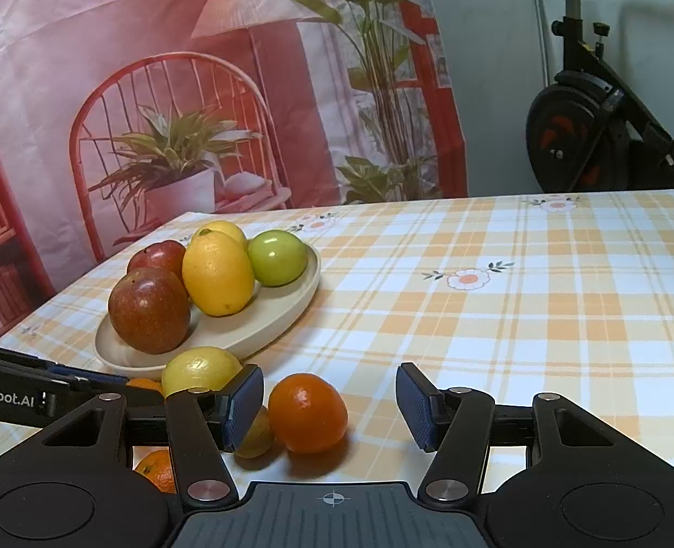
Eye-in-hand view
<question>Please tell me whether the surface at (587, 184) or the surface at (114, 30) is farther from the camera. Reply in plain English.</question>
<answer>The surface at (587, 184) is further.</answer>
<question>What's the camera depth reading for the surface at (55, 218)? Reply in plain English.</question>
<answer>The camera is 62.6 centimeters from the surface at (55, 218).</answer>
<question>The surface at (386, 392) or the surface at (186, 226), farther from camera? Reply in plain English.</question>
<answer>The surface at (186, 226), I'd say.</answer>
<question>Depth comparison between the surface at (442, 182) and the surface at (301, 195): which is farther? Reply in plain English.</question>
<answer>The surface at (442, 182) is the more distant one.</answer>
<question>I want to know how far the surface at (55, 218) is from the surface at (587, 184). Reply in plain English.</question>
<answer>About 144.3 centimeters.</answer>
